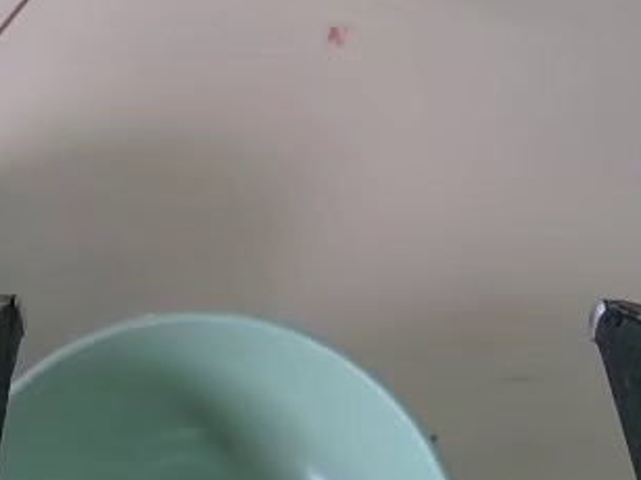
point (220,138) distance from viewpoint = 292 millimetres
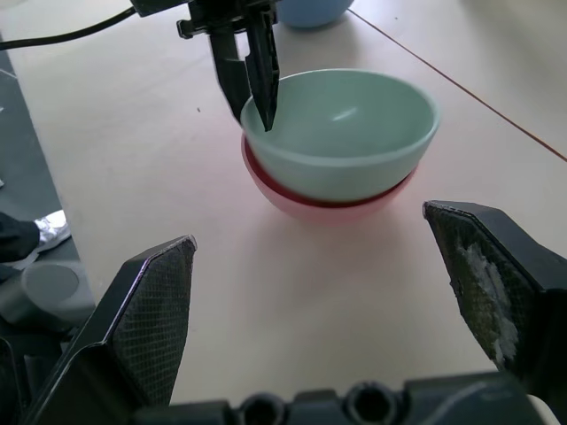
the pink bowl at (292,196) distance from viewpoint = 224 millimetres
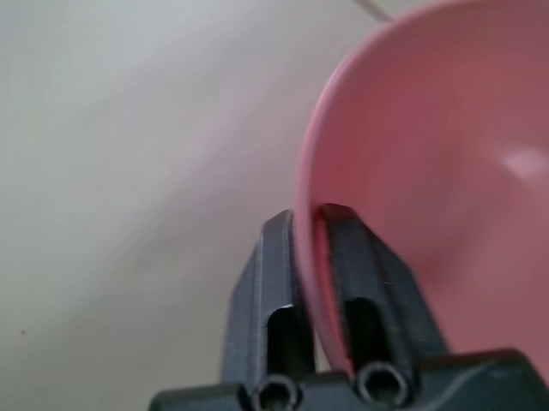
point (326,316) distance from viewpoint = 67 millimetres
